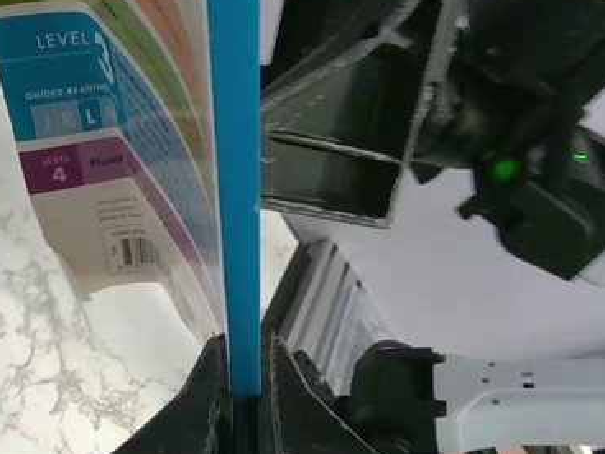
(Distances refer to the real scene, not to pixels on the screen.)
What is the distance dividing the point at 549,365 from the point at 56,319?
13.71 inches

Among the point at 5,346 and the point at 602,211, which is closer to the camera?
the point at 602,211

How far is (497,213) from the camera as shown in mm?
324

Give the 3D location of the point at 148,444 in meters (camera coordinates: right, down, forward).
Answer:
(-0.020, 0.028, 0.081)

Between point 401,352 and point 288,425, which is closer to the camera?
point 288,425

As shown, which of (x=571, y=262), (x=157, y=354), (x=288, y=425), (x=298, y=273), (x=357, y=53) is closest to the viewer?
(x=288, y=425)

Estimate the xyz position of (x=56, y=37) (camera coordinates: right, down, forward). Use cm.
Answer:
(-6.8, -5.3, 17.7)

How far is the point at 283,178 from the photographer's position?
0.217 metres

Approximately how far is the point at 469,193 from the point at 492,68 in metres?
0.466

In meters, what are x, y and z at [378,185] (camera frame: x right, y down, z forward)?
(0.027, -0.014, 0.231)

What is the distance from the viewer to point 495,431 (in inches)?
18.24

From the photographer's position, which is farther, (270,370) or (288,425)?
(270,370)

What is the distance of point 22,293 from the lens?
0.387 meters

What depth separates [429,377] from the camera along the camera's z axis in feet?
1.614

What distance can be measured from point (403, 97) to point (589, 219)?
0.498 feet

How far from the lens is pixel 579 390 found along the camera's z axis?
1.486 feet

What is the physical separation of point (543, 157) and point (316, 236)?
0.513 metres

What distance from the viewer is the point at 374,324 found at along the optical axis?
0.815 m

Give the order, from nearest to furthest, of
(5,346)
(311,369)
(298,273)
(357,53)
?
(357,53) < (5,346) < (311,369) < (298,273)

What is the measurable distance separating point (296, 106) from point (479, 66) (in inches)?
4.75

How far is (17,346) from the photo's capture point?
0.370 m

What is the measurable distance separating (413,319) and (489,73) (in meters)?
0.585

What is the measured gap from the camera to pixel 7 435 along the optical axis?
341mm
